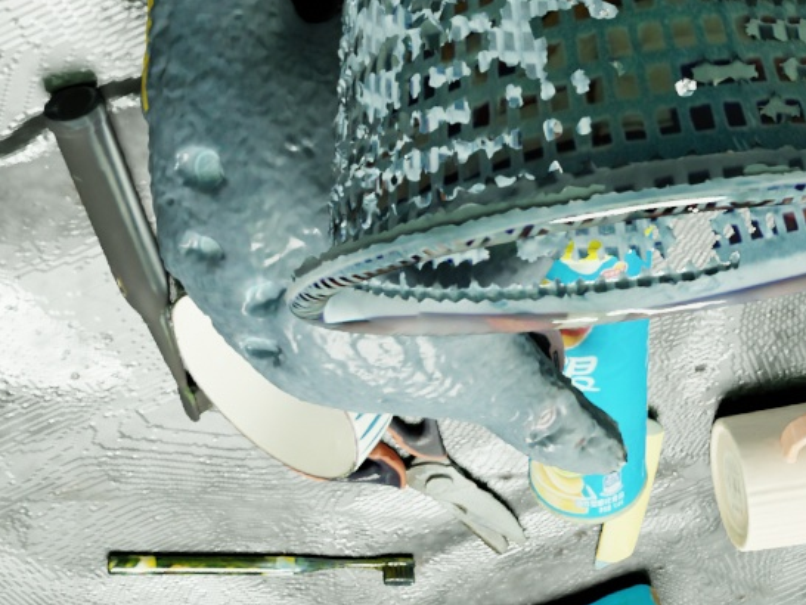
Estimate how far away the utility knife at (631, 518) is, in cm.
84.2
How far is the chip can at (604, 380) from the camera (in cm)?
70.7
